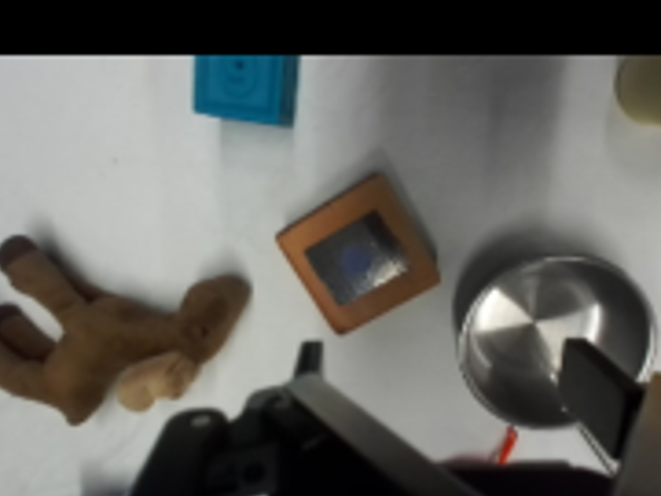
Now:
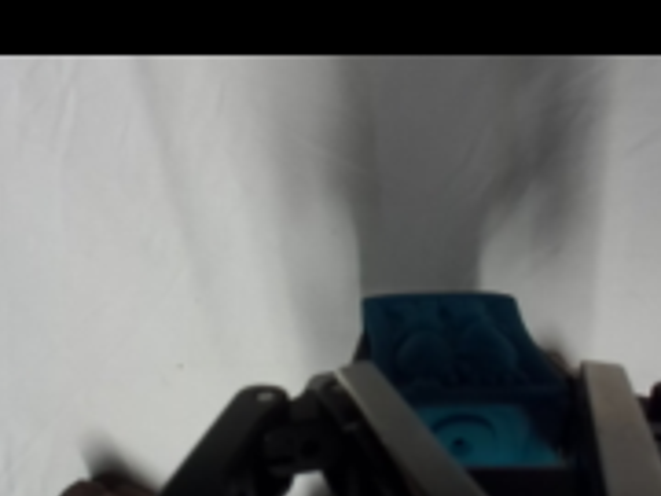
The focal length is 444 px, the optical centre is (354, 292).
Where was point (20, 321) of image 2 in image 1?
[0, 110]
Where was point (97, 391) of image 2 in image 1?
[49, 176]
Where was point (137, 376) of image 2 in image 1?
[82, 166]
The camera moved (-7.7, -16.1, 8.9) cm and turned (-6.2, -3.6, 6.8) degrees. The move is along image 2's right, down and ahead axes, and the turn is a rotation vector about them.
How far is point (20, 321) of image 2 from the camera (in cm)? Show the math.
Same point in image 1: (0, 110)
Lens distortion: small
Corrected for the turn = (0, 110) rotated by (6.2, 3.6, -6.8) degrees = (8, 104)
Shift in y = 104 - 321 = -217 px
Pixels from centre = 104 - 292 = -188 px
Depth = (focal length * move down - pixels from centre * move ahead) / shift = (444 * (-16.1) - (-188) * 8.9) / (-217) = (-7148.4 - (-1673.2)) / (-217) = -5475.2 / (-217) = 25.2 cm
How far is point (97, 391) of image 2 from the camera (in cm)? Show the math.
Same point in image 1: (49, 176)
Lens distortion: small
Corrected for the turn = (49, 176) rotated by (6.2, 3.6, -6.8) degrees = (66, 165)
Shift in y = 165 - 391 = -226 px
Pixels from centre = 165 - 292 = -127 px
Depth = (focal length * move down - pixels from centre * move ahead) / shift = (444 * (-16.1) - (-127) * 8.9) / (-226) = (-7148.4 - (-1130.3)) / (-226) = -6018.1 / (-226) = 26.6 cm
